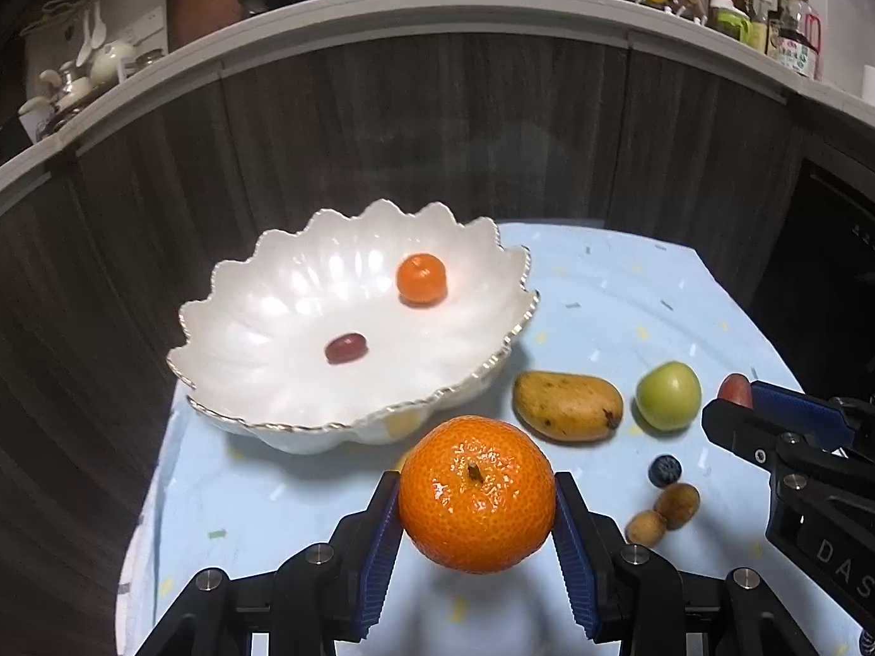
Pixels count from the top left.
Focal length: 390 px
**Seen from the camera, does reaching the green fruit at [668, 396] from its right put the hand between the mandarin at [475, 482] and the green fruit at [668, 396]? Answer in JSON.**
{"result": "no"}

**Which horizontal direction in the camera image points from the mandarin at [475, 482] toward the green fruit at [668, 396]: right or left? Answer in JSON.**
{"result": "right"}

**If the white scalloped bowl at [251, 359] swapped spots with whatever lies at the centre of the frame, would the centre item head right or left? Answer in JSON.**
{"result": "left"}

